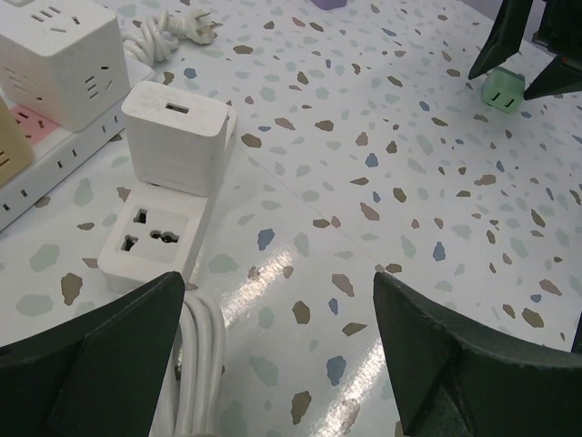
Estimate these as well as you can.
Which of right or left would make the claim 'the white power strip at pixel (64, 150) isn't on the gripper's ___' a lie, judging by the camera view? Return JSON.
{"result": "left"}

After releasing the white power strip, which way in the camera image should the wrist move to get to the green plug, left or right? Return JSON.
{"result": "right"}

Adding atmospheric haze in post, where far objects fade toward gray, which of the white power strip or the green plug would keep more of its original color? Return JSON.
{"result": "the white power strip"}

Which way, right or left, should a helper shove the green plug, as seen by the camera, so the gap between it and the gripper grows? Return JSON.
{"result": "right"}

